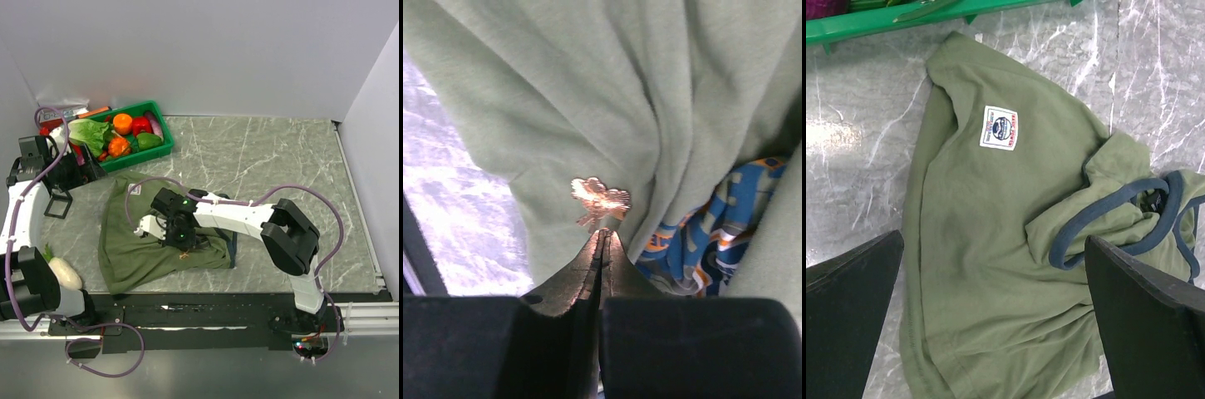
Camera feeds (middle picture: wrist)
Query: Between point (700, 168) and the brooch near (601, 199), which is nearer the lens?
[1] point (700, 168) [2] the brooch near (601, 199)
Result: 1
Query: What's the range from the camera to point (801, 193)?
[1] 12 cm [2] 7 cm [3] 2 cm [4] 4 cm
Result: 1
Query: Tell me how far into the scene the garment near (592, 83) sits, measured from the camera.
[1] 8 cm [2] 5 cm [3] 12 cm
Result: 3
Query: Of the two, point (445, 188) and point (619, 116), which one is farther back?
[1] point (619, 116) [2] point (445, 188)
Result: 2
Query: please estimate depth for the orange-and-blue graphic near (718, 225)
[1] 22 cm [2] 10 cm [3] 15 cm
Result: 3
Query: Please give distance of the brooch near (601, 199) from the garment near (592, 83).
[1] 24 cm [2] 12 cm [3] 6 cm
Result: 3
